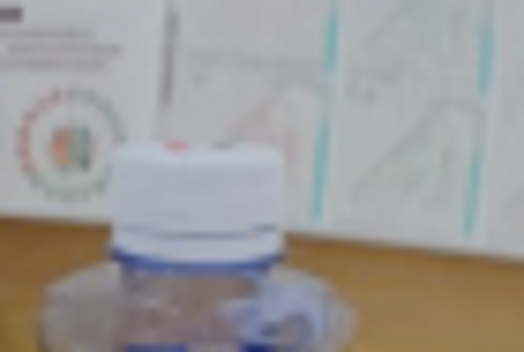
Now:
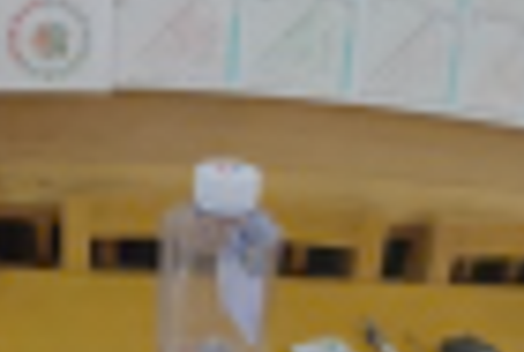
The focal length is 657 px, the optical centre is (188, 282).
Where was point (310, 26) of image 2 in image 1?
[424, 142]
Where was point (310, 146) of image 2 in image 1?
[419, 310]
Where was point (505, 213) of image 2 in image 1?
out of view
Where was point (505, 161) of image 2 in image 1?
out of view
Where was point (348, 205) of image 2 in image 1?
out of view
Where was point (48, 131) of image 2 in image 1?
[69, 272]
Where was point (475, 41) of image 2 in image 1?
out of view
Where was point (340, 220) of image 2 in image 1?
out of view
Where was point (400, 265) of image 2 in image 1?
out of view
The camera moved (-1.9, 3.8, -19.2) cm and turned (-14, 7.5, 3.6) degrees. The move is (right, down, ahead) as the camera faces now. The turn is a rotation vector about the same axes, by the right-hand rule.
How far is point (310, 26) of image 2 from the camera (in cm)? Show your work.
Same point in image 1: (424, 142)
Lens distortion: too large to triangulate
Depth by eye ≈ 63.5 cm
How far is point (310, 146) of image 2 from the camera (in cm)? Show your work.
Same point in image 1: (419, 310)
Lens distortion: too large to triangulate
Depth by eye ≈ 71.4 cm
